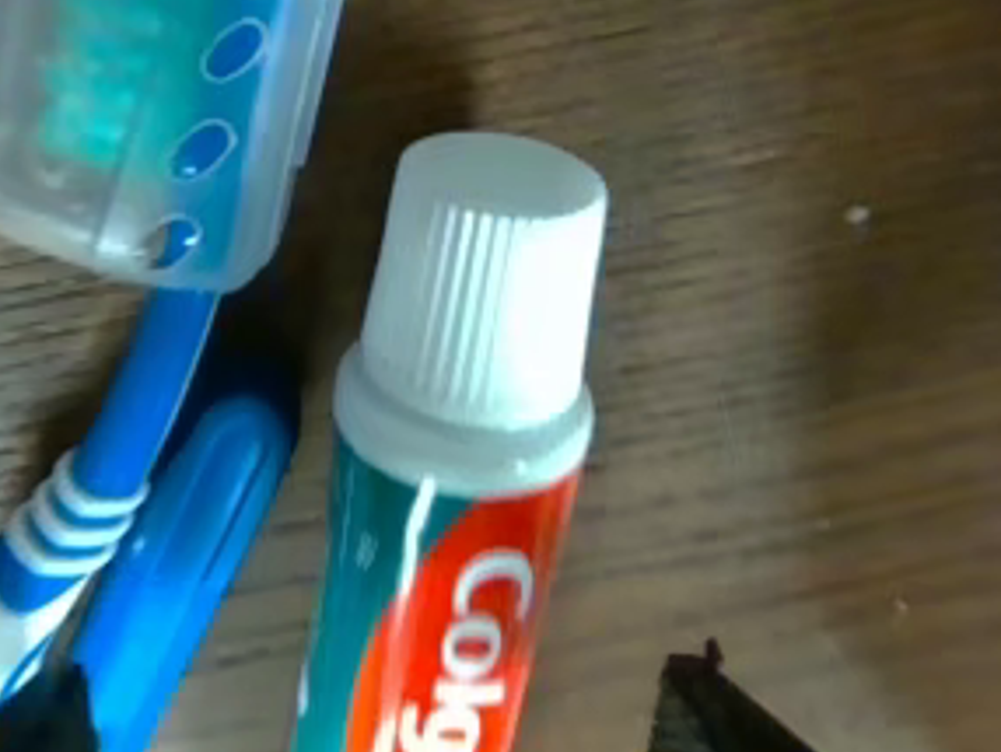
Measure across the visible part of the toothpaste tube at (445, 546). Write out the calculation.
Actual span: about 2.0 cm
Edge pixels: (326, 530), (555, 562)
Span in the image = sqrt((555 - 326)^2 + (562 - 530)^2) = 231 px
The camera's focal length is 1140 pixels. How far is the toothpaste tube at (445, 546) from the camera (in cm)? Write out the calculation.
Distance = focal length * actual span / span in the image = 1140 * 2.0 / 231 = 9.9 cm
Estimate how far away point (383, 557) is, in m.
0.094
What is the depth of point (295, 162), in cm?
9.3
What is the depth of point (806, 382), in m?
0.112
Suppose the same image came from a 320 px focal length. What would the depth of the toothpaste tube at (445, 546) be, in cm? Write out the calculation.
Distance = focal length * actual span / span in the image = 320 * 2.0 / 231 = 2.8 cm
